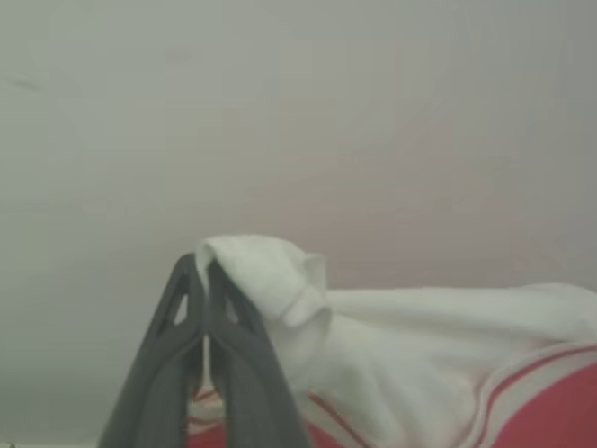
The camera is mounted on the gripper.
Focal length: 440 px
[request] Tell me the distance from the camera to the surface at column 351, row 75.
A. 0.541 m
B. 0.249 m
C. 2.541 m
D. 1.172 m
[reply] B
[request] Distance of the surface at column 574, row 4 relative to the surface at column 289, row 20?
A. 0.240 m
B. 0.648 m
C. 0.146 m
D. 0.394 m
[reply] C
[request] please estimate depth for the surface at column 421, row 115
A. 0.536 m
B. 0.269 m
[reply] B
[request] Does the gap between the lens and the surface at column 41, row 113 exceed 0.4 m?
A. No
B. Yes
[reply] A
